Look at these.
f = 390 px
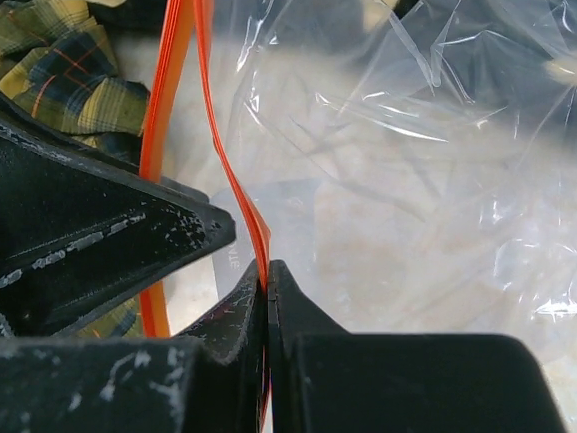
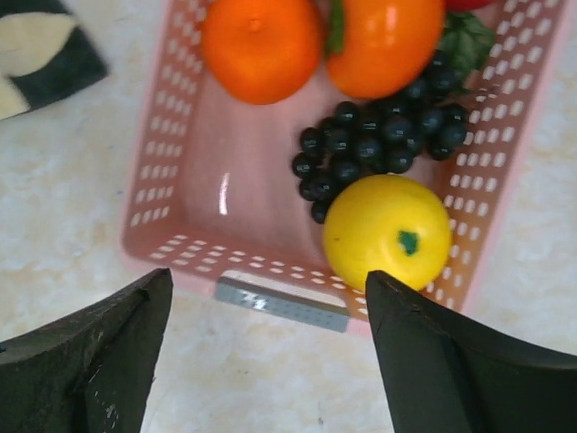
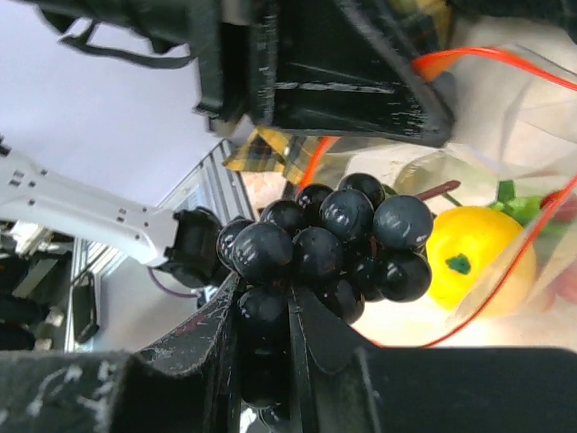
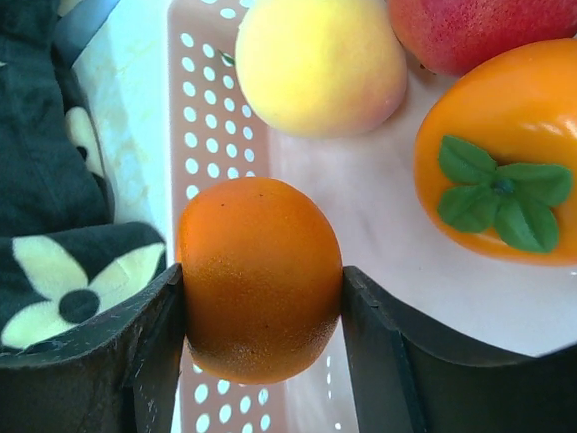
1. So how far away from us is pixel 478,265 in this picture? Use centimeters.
19.1
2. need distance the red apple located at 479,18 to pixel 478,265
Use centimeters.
11.0
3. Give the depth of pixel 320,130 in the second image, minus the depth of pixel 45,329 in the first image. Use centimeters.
15.8
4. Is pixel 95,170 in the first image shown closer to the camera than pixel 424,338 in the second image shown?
no
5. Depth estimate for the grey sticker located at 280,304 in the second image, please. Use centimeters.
22.6
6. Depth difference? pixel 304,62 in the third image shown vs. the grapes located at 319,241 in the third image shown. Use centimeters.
3.4
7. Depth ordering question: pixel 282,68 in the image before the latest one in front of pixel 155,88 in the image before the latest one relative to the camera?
yes
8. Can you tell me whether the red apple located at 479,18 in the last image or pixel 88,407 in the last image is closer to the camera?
pixel 88,407 in the last image
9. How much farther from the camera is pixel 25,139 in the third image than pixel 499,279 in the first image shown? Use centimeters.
36.7
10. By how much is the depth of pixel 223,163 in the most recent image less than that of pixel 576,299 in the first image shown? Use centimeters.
4.2
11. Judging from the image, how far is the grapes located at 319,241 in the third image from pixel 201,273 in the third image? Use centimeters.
38.7
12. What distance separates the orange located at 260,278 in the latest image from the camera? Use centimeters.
11.8
